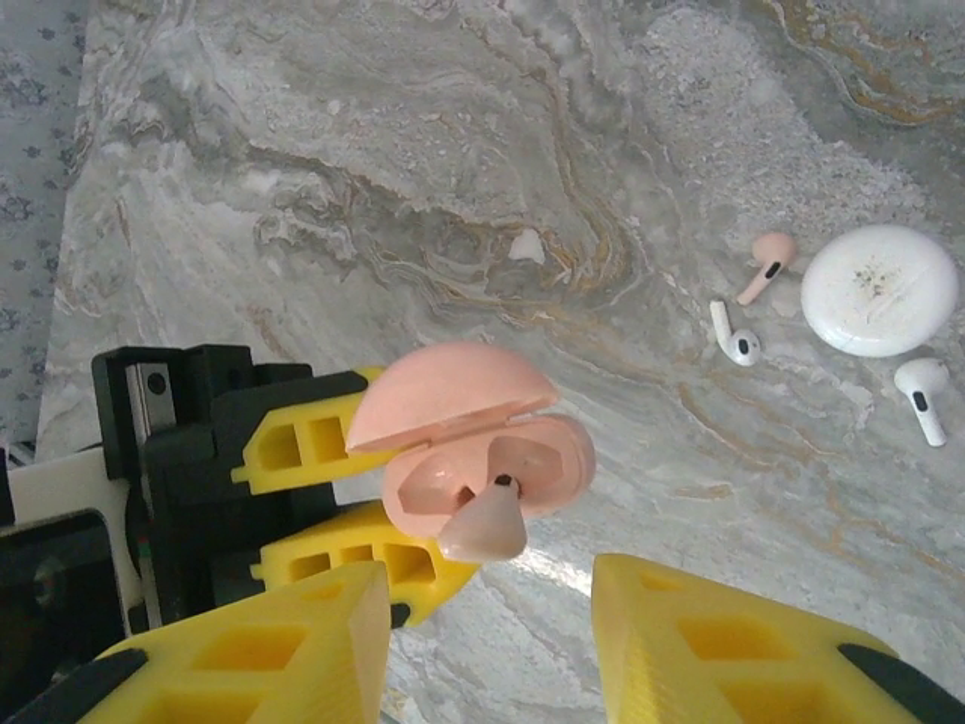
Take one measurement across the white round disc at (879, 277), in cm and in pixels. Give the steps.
Real span ≈ 4.8 cm
Opposite edges: (879, 225), (879, 356)
Span in pixels = 356 − 225 = 131 px
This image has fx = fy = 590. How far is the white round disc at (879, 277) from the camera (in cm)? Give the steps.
Distance from the camera = focal length × real span / span in pixels = 590 × 4.8 / 131 = 21.6 cm
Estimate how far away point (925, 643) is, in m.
0.221
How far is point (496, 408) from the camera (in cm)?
11.3
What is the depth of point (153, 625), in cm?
14.8
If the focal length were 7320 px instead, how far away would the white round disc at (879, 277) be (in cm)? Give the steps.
Distance from the camera = focal length × real span / span in pixels = 7320 × 4.8 / 131 = 268.2 cm
